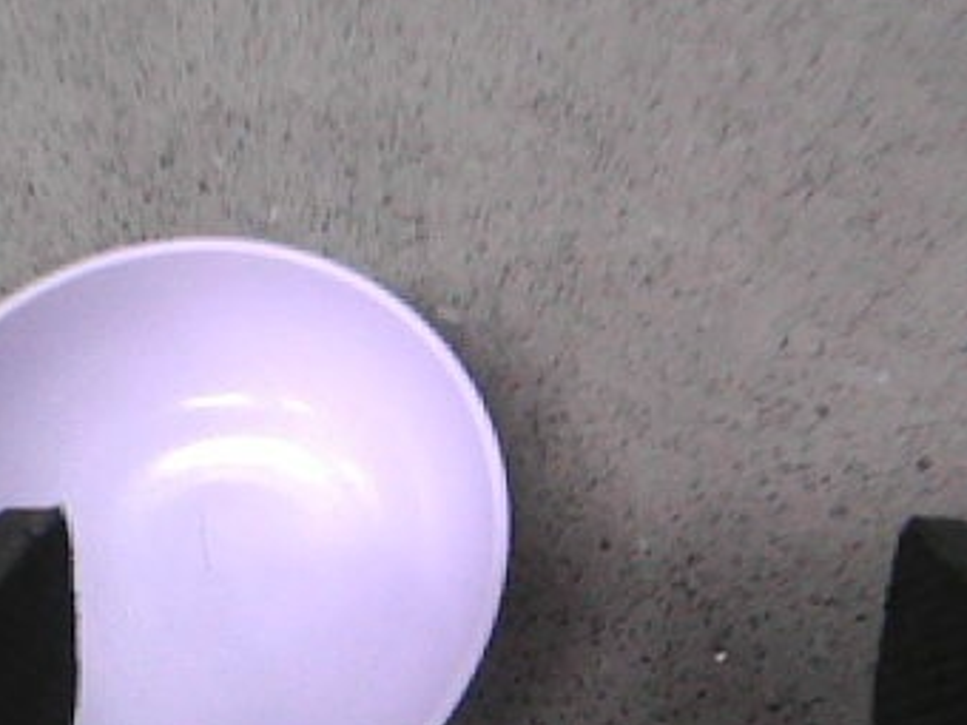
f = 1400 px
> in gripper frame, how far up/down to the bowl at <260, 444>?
Down 9.3 centimetres
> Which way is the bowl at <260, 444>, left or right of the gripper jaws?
Left
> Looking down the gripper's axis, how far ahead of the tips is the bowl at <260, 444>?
About 20.3 centimetres
